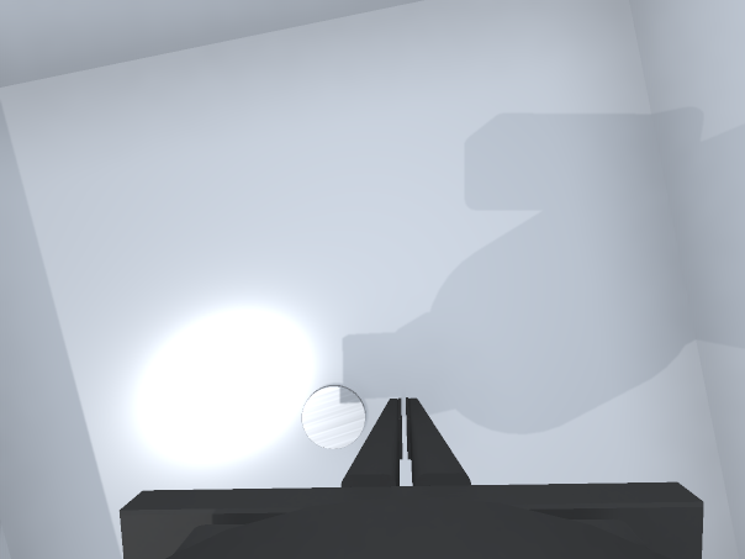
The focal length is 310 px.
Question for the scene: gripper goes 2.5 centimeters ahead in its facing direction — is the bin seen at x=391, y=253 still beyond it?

No

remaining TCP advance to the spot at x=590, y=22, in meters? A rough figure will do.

0.02 meters

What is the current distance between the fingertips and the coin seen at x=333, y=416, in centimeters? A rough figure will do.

3 centimeters

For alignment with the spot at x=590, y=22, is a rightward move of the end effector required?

Yes

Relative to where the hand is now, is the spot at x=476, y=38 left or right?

Right

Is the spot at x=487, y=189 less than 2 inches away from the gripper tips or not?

No

